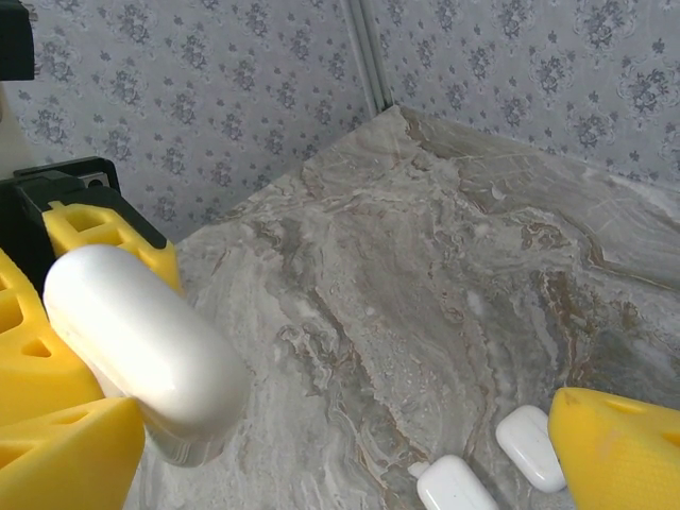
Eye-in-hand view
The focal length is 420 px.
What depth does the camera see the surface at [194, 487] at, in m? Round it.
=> 0.39
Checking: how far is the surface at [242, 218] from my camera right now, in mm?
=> 686
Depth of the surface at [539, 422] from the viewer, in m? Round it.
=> 0.32
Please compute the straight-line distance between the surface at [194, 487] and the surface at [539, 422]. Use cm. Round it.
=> 31
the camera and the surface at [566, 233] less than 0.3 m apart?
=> no
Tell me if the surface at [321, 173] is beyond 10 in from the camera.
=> yes
